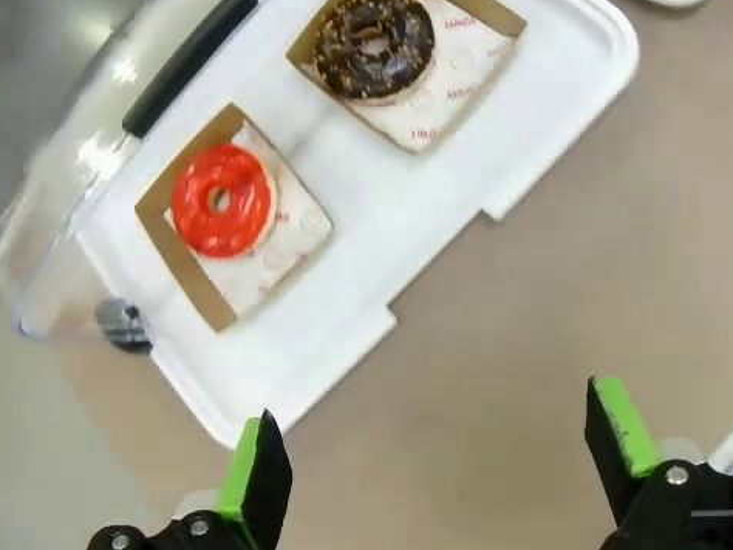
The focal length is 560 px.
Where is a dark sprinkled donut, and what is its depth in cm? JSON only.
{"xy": [373, 48], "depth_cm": 41.5}
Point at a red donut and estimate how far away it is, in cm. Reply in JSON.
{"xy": [225, 192], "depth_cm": 43.4}
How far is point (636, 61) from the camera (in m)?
0.36
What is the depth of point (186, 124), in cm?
47.6
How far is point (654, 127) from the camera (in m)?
0.38
